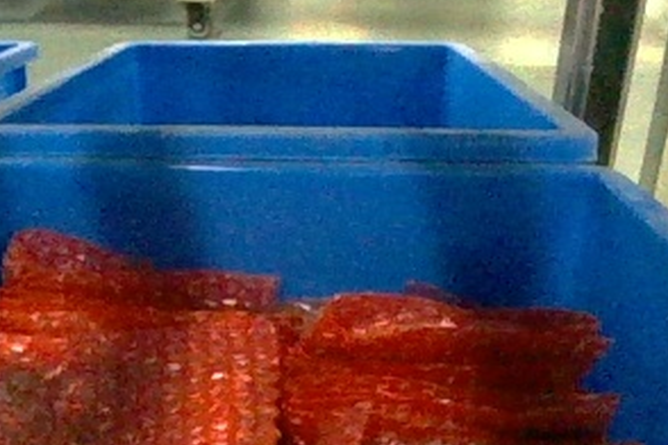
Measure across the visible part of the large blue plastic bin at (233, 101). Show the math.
Physical size ≈ 35.5 cm
Opposite edges: (8, 99), (551, 104)
Size in pixels = √((551 − 8)² + (104 − 99)²) = 543 px
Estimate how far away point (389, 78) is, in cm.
91.8
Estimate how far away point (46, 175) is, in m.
0.487
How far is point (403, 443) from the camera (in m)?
0.386
